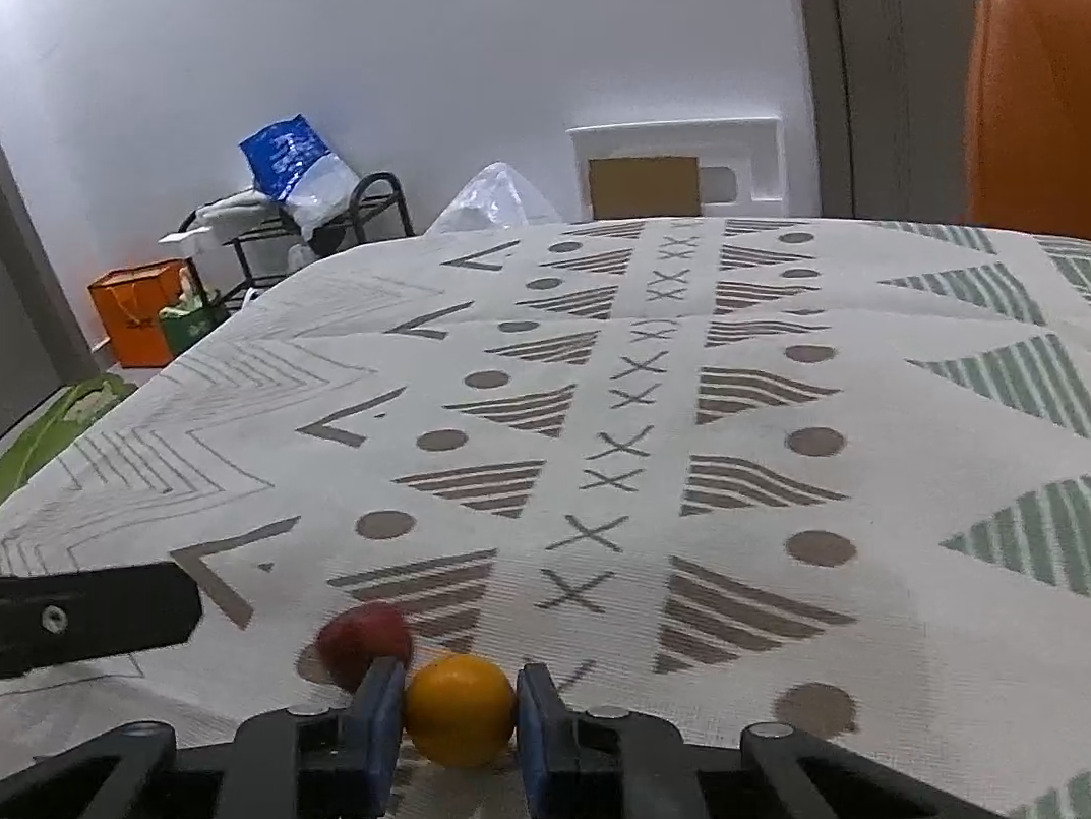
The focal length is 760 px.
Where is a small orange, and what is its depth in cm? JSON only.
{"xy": [457, 703], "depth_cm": 12.3}
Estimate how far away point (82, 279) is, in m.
2.38
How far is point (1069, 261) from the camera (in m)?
0.27
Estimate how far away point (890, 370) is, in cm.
22.7
